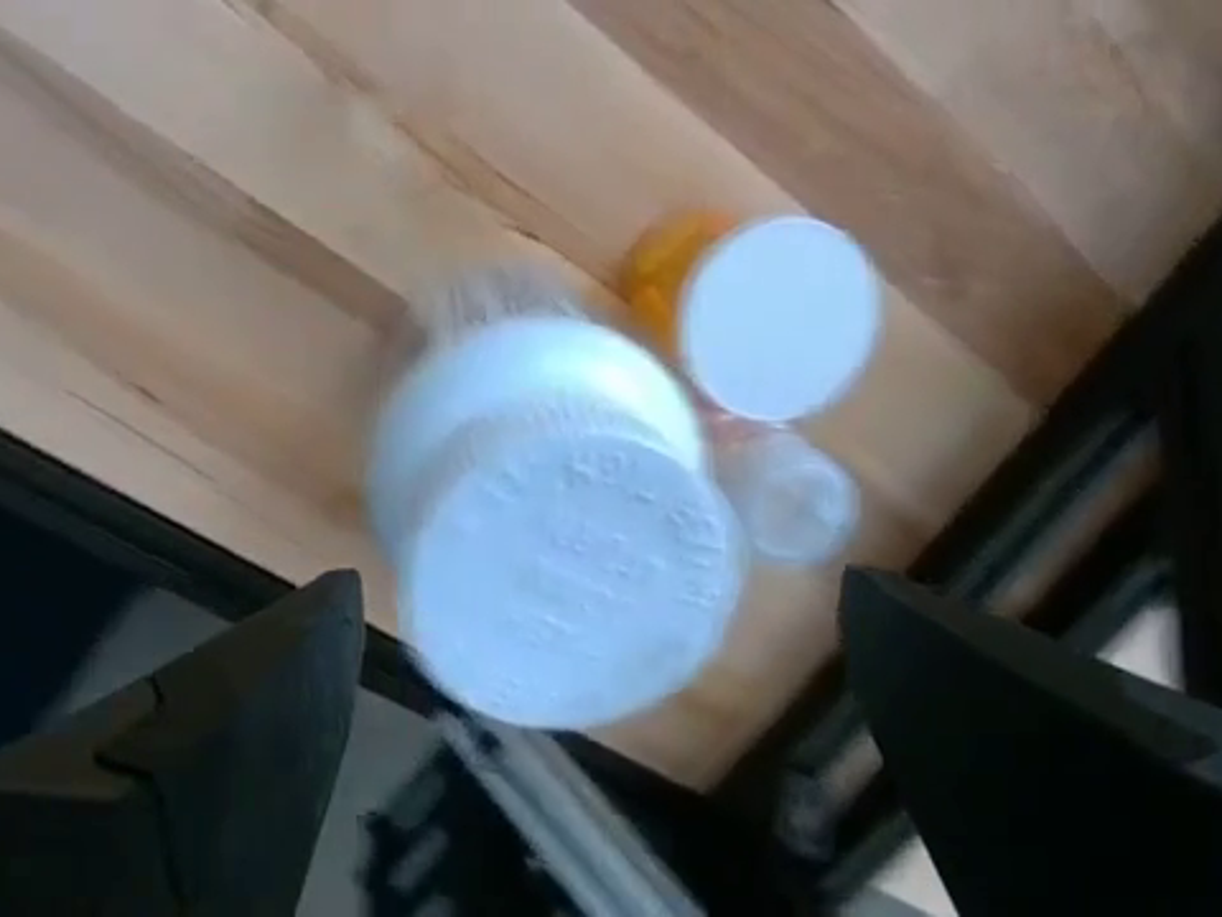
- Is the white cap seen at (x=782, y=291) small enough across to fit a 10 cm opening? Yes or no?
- Yes
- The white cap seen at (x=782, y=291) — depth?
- Approx. 17.8 cm
